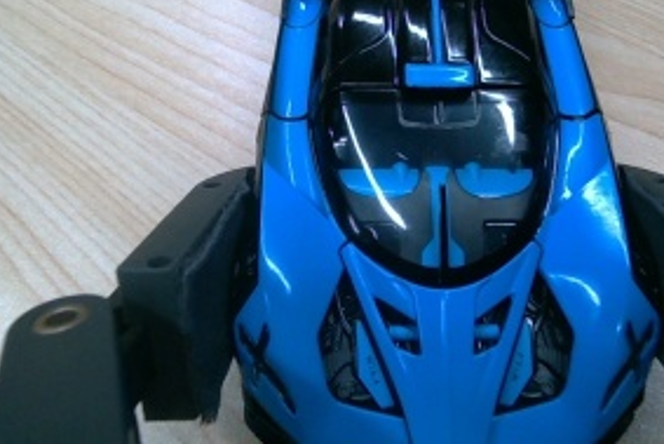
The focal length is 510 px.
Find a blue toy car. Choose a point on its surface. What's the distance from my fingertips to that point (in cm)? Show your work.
Where the fingertips would meet: pixel (428, 201), depth: about 11.2 cm
Blue toy car: pixel (446, 320), depth: about 6.8 cm
Forward = object depth - fingertip depth = 6.8 - 11.2 = -4.4 cm
Right of the fingertips: about -0.1 cm
Down from the fingertips: about 1.3 cm
Distance = sqrt(forward^2 + right^2 + down^2) = sqrt((-4.4)^2 + (-0.1)^2 + 1.3^2) = 4.6 cm
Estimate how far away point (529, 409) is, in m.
0.066
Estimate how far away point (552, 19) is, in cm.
8.3
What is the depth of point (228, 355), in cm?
7.6
